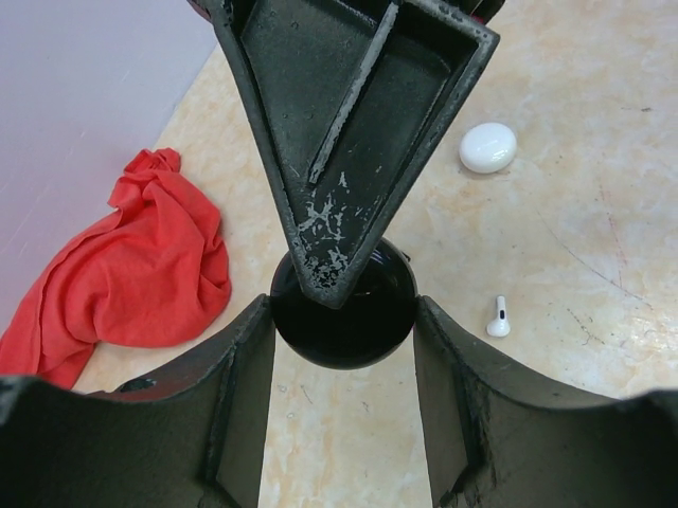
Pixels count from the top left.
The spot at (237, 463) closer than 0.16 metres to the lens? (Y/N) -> Y
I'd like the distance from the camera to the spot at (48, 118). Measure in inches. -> About 20.2 inches.
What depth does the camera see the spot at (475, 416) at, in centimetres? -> It's roughly 7.7 centimetres from the lens.
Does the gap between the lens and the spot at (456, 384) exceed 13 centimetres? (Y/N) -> N
